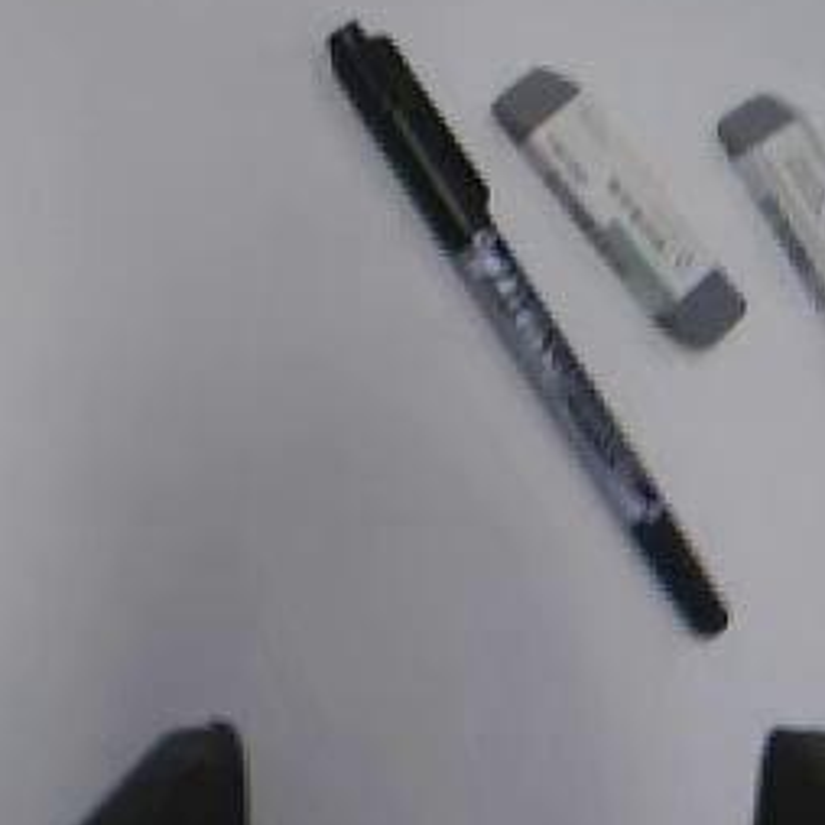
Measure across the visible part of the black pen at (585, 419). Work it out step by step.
Physical size ≈ 14.0 cm
Edges: (348, 27), (715, 632)
Size in the image = √((715 − 348)² + (632 − 27)²) = 708 px
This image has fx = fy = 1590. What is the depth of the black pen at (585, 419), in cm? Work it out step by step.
Depth = focal length × physical size ÷ size in the image = 1590 × 14.0 ÷ 708 = 31.4 cm
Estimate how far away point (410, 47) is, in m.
0.320
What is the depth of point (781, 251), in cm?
33.8
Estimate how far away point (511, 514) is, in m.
0.317
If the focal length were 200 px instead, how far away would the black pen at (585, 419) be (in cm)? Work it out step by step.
Depth = focal length × physical size ÷ size in the image = 200 × 14.0 ÷ 708 = 4.0 cm
